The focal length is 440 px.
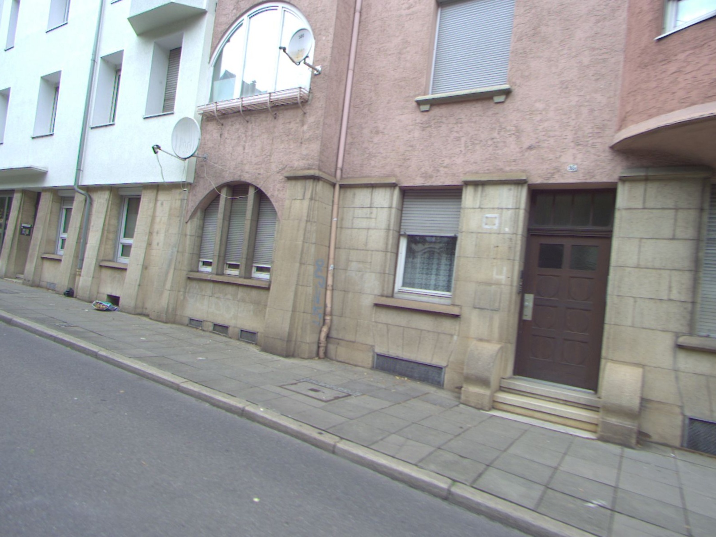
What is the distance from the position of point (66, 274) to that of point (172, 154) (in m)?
5.00

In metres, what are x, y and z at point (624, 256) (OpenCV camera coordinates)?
(3.51, -0.16, 5.64)

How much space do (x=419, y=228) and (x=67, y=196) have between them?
1133 centimetres

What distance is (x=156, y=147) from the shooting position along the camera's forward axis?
10417 mm

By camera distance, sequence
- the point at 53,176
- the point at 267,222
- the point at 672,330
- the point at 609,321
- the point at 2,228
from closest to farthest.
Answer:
the point at 672,330 < the point at 609,321 < the point at 267,222 < the point at 53,176 < the point at 2,228

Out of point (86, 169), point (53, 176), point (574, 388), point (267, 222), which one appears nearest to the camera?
point (574, 388)

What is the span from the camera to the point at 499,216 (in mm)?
6603

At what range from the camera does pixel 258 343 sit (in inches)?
331

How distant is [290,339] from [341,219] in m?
2.30

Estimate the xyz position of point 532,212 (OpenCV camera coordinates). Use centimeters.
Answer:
(269, -82, 667)

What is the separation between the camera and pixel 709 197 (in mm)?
5290

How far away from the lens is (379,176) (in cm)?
792

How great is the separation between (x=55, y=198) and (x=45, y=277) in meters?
2.26

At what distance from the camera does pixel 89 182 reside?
12.0 meters

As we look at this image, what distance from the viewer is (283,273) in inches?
314

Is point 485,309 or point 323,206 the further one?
point 323,206

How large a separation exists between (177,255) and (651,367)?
29.3ft

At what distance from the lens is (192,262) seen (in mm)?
9786

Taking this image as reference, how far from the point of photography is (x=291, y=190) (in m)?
8.17

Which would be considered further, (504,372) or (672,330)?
(504,372)

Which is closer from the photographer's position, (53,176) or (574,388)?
(574,388)

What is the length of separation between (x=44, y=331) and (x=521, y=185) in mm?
7996

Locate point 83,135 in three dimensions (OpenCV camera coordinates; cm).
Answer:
(-729, -339, 1219)
